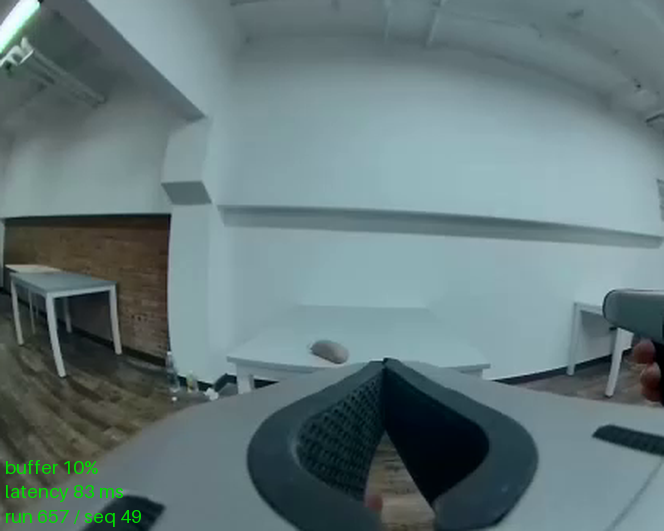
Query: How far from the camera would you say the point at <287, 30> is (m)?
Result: 1.61 m
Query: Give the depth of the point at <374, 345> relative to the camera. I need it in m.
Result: 1.06 m
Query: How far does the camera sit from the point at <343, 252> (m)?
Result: 1.83 m
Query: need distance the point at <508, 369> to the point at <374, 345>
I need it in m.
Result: 1.60 m
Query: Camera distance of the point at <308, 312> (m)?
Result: 1.62 m
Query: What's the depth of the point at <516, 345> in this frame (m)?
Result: 1.68 m
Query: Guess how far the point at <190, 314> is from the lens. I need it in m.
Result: 1.84 m
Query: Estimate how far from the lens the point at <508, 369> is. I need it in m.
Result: 1.70 m
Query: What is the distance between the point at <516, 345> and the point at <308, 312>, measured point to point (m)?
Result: 1.79 m
